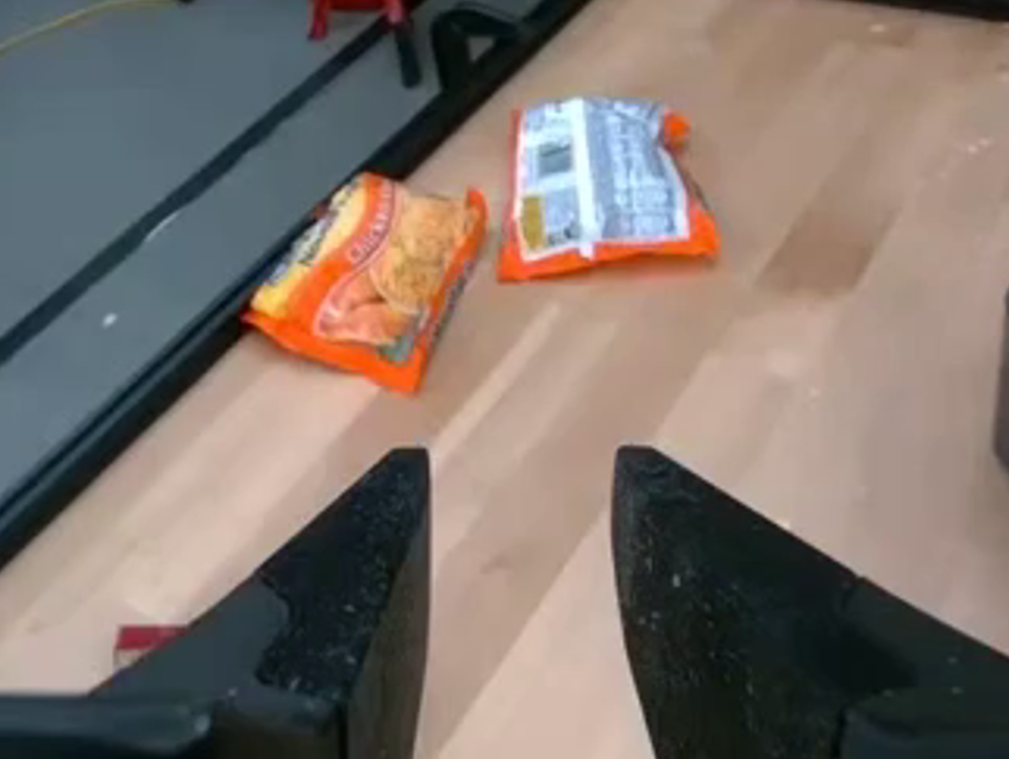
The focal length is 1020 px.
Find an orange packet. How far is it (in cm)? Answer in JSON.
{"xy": [355, 299], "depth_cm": 55.4}
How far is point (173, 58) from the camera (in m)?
2.659
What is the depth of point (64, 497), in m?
0.520
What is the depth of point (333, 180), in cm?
213.7
